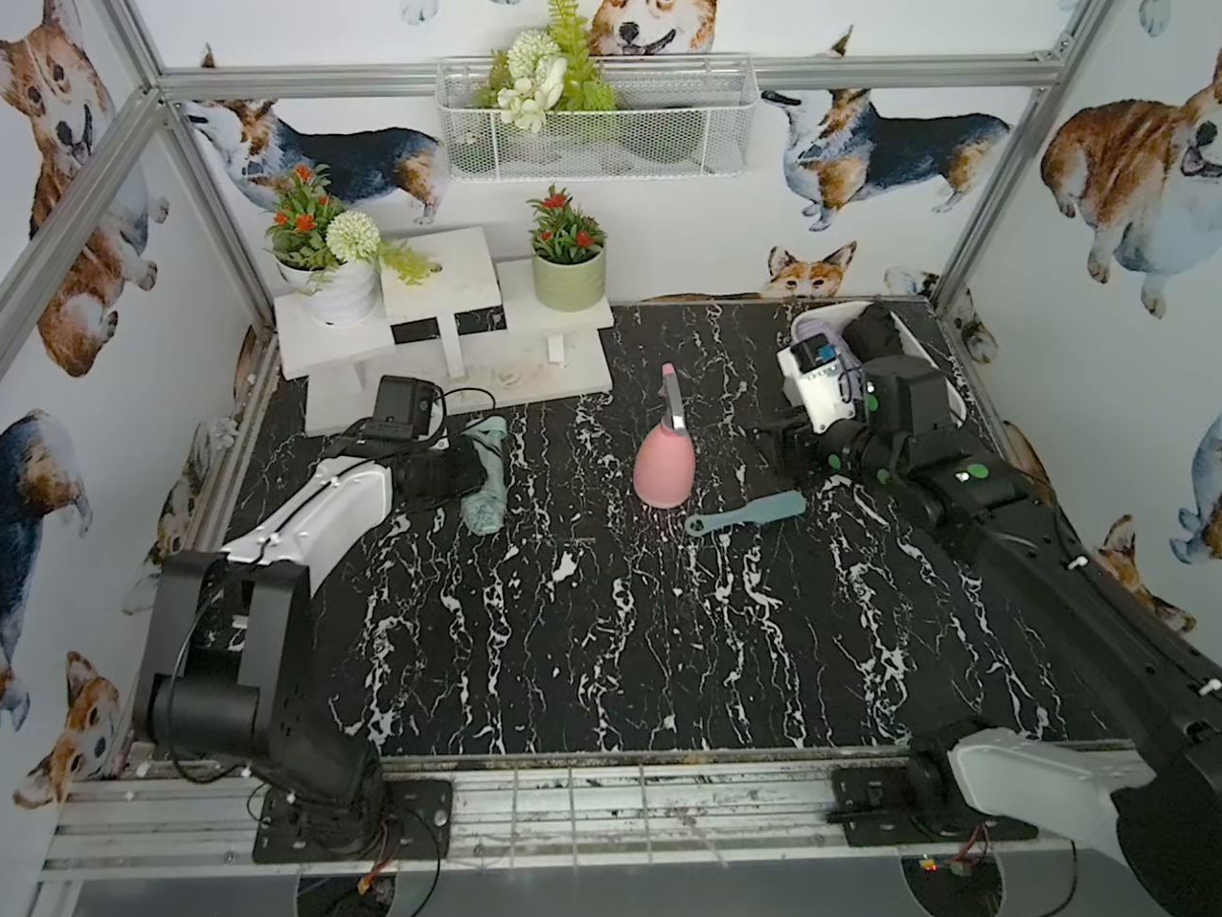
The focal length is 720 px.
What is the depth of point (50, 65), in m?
0.769
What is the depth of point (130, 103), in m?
0.910
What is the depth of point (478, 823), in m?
0.760
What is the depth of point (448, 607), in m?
0.904
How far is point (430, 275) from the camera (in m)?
0.946
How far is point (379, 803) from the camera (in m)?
0.697
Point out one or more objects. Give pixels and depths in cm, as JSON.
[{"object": "green pot red flowers", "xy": [569, 247], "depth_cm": 92.6}, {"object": "fern and white flowers", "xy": [541, 74], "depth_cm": 80.4}, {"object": "white pot red flowers", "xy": [332, 259], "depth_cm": 89.9}]
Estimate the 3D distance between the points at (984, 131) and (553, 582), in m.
0.889
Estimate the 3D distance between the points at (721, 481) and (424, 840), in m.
0.564
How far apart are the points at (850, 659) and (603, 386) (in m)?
0.507
